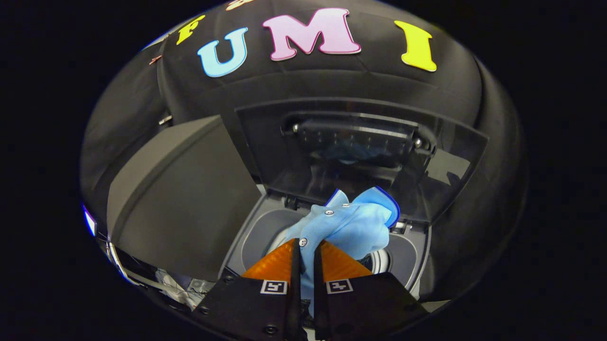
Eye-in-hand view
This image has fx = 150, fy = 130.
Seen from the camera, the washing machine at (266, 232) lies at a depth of 34.7 cm.
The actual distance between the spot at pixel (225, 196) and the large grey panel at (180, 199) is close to 10.5 cm.
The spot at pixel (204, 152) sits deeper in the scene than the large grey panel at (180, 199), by 4.0 cm.
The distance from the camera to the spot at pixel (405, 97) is 46.5 cm.
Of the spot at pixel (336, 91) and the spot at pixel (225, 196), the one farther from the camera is the spot at pixel (336, 91).
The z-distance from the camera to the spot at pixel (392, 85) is 44.7 cm.
